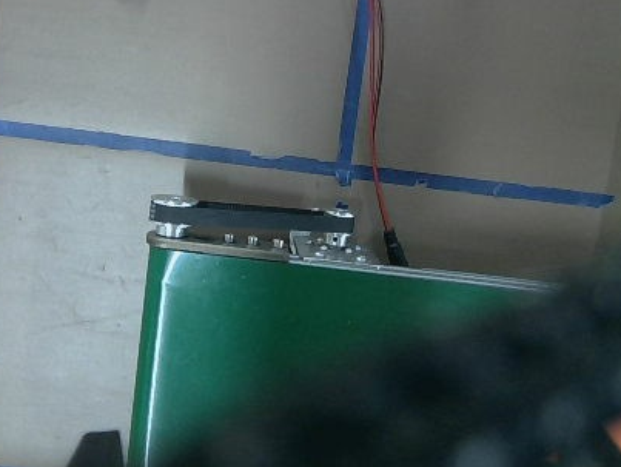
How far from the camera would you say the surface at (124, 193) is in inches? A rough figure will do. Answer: 18 inches
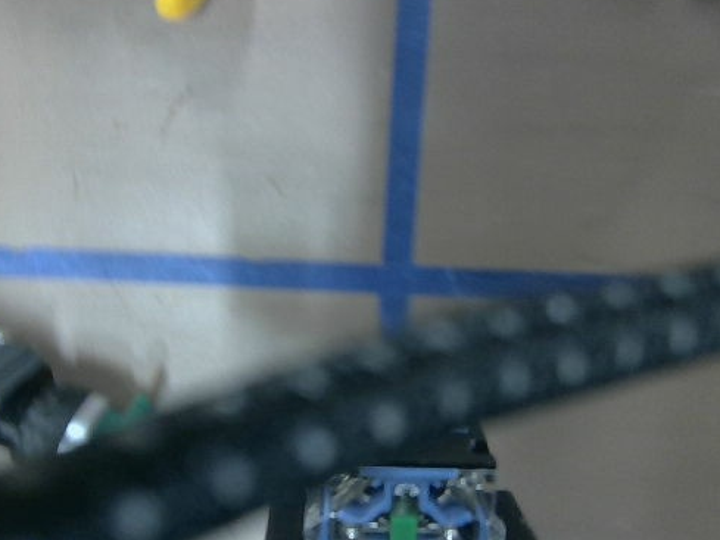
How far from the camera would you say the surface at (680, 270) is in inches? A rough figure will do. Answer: 9 inches
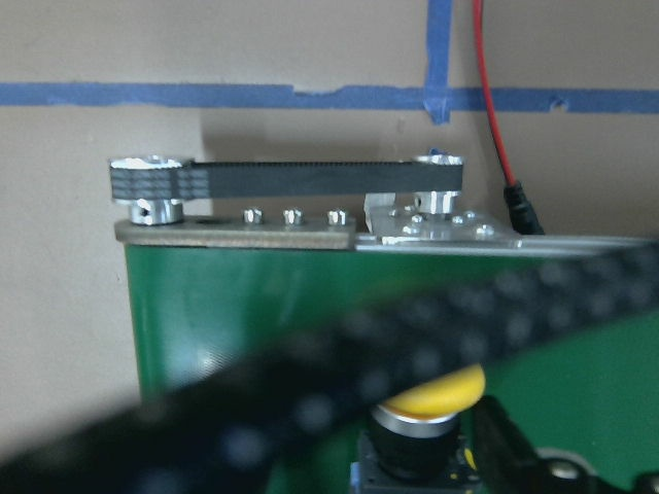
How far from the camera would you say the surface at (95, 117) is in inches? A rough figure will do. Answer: 9 inches
